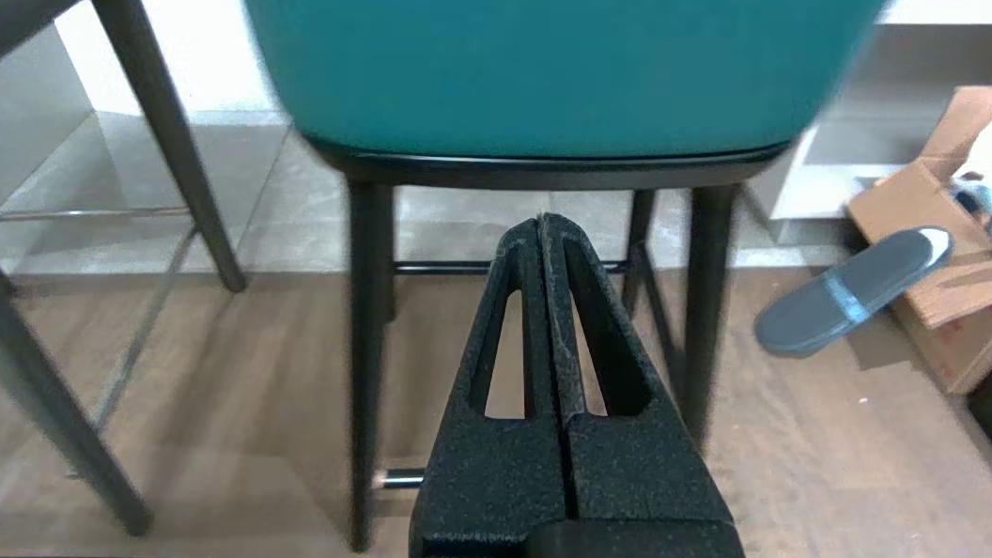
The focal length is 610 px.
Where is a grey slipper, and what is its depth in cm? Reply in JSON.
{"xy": [853, 291], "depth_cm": 93.5}
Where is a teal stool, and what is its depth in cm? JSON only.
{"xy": [546, 29], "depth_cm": 30.3}
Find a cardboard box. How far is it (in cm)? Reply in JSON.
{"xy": [902, 204], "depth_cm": 99.2}
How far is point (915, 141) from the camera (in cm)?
129.8
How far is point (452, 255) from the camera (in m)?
1.159
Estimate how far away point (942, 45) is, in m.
1.276
